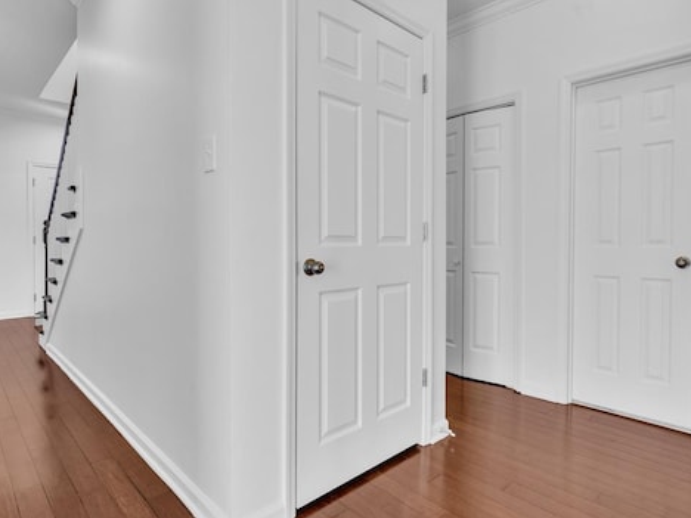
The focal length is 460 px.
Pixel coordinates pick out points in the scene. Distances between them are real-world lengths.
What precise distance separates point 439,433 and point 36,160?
5987 mm

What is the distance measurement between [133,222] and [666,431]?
2.98 metres

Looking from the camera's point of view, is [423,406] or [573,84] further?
[573,84]

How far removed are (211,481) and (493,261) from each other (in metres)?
2.32

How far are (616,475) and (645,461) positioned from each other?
0.86 ft

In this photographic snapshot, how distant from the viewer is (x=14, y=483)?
186cm

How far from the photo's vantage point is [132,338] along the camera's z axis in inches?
90.2

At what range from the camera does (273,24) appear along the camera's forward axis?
1545 millimetres

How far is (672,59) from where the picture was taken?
8.02ft

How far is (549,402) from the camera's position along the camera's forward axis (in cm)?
291

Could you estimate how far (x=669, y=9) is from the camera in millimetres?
2433

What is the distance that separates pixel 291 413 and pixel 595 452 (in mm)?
1554

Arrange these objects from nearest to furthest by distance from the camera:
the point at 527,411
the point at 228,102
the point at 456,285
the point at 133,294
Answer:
the point at 228,102, the point at 133,294, the point at 527,411, the point at 456,285

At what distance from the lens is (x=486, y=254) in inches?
128

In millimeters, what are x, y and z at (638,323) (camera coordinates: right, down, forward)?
(1650, 363, 2656)

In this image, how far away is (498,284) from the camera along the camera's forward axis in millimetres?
3198

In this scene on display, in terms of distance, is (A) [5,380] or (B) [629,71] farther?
(A) [5,380]

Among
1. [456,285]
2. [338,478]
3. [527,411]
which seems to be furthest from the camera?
[456,285]

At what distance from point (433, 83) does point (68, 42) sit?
3270 mm

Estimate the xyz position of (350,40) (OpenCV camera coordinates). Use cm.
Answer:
(2, -89, 183)

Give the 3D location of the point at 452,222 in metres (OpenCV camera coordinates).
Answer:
(0.79, -0.28, 3.42)

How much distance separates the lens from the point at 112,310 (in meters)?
2.51
